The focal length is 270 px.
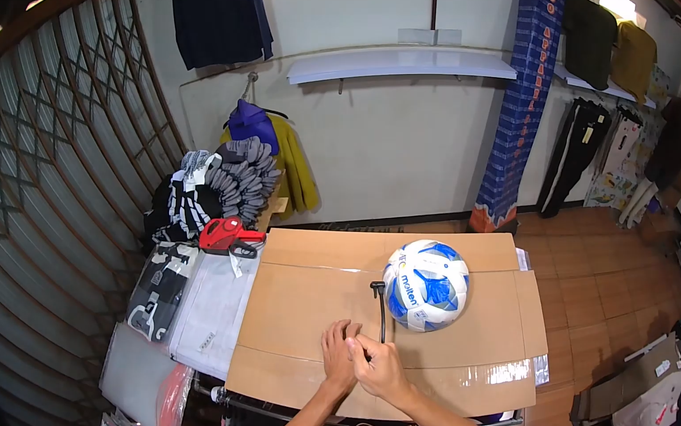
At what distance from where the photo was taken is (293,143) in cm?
147.1

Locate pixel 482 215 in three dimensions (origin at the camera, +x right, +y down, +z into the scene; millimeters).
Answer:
(895, 25, 1556)

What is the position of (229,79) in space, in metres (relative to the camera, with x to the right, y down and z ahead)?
(-0.709, -0.818, 1.451)

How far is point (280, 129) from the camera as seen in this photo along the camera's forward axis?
1381 mm

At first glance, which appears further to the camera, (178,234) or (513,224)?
(513,224)

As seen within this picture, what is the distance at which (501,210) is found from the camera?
1.600 metres

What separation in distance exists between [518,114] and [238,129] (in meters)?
1.510

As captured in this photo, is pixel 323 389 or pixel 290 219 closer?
pixel 323 389

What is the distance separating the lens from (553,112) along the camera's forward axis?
4.458 ft

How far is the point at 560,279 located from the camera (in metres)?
1.435

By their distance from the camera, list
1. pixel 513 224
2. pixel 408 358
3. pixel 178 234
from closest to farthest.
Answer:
1. pixel 408 358
2. pixel 178 234
3. pixel 513 224

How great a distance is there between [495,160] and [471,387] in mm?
1318

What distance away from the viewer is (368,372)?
1.162 ft

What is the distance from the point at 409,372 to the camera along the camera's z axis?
527mm

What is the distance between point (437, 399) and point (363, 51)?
1.541 metres

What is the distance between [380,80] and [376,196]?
82.1 centimetres

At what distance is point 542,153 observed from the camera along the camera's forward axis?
4.889 ft

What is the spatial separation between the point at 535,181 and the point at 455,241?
1.479 meters

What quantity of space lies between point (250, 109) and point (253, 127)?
0.301ft

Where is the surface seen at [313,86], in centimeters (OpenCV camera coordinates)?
(-16.6, -72.4, 145.0)

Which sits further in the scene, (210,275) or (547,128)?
(547,128)

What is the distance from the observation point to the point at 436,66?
132.7cm

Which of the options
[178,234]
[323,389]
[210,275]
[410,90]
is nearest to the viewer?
[323,389]
